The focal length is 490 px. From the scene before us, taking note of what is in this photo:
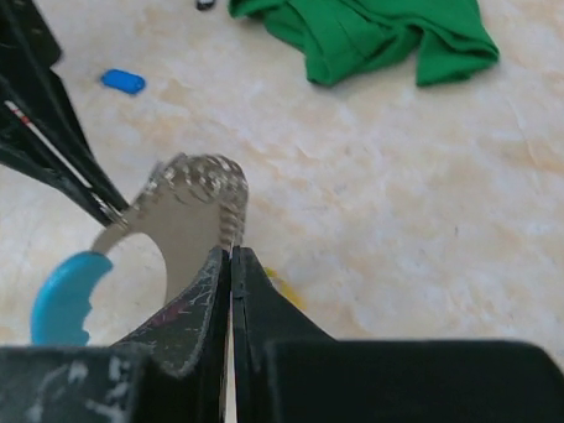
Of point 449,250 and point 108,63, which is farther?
point 108,63

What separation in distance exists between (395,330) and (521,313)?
0.083 m

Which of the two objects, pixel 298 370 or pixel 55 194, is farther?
pixel 55 194

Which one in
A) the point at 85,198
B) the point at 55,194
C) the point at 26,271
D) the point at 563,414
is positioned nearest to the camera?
the point at 563,414

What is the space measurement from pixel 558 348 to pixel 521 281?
0.151 feet

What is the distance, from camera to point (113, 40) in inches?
19.81

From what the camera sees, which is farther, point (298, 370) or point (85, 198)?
point (85, 198)

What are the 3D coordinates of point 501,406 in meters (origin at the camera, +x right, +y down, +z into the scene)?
(0.014, 0.013, 0.033)

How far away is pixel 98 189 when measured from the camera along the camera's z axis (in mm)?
191

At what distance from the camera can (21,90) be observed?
163 mm

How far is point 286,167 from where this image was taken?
40.4cm

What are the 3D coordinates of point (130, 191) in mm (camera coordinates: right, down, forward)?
(-129, -17, 404)

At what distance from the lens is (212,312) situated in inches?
3.67

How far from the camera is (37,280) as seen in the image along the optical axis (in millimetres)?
371

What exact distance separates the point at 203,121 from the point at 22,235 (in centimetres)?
18.3

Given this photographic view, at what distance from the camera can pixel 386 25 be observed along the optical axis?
0.429 m

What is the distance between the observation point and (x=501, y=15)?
469 millimetres

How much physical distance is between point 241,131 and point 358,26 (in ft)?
0.440

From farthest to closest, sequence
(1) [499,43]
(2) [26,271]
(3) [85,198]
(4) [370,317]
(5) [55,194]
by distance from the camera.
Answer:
(1) [499,43] → (5) [55,194] → (2) [26,271] → (4) [370,317] → (3) [85,198]

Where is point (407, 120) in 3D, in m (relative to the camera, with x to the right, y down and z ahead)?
(0.106, -0.078, 0.417)

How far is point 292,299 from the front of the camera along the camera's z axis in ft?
1.140

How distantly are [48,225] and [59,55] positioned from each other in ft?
0.716

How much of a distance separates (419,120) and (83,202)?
309 millimetres
